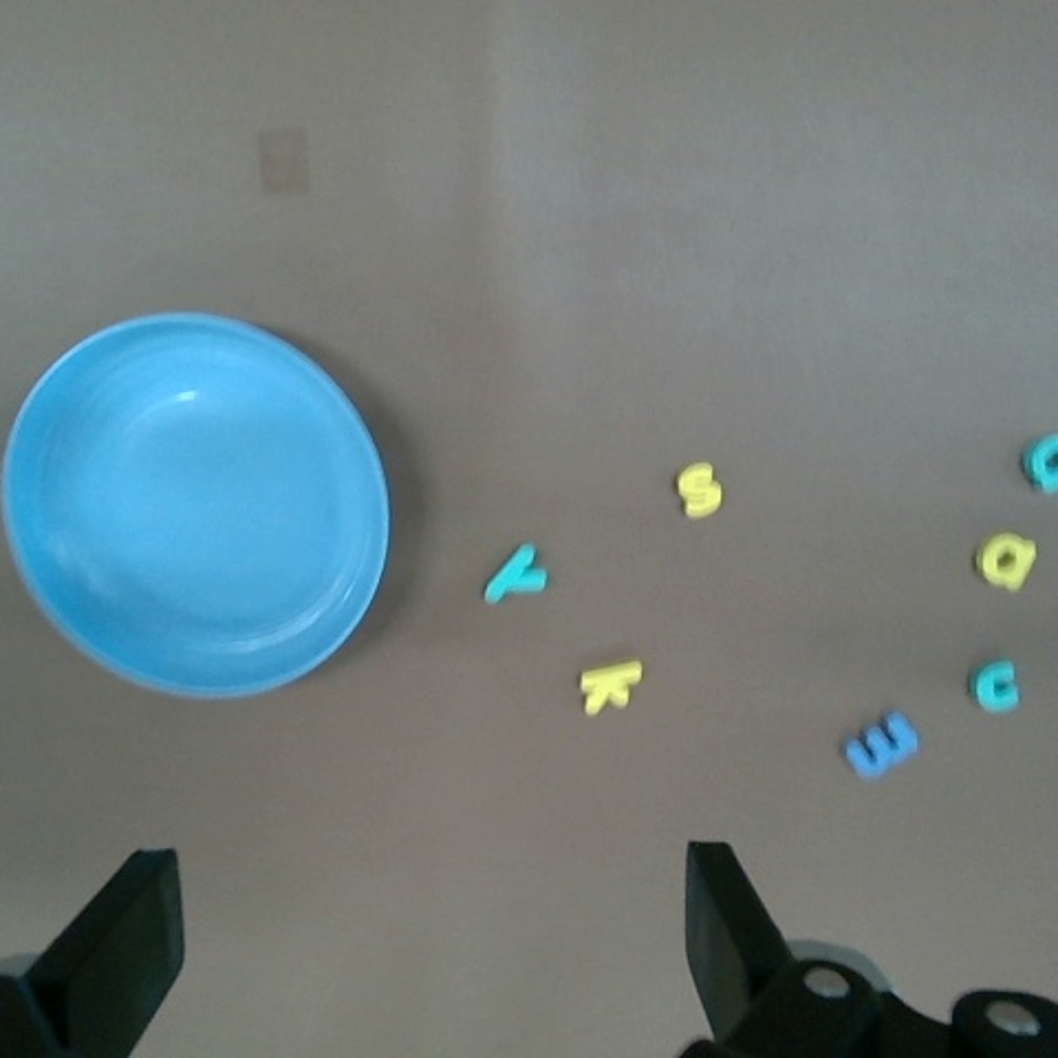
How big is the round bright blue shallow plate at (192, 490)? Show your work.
Physical size ≈ 19.6 cm
Opposite edges: (3, 504), (386, 504)
Size in the image = 386 − 3 = 383 px
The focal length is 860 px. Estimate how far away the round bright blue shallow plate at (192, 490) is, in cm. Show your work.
Depth = focal length × physical size / size in the image = 860 × 19.6 / 383 = 44.0 cm
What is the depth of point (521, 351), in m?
0.43
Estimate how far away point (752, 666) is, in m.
0.47
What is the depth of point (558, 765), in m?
0.49
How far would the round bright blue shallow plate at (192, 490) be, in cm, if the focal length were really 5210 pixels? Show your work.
Depth = focal length × physical size / size in the image = 5210 × 19.6 / 383 = 266.6 cm
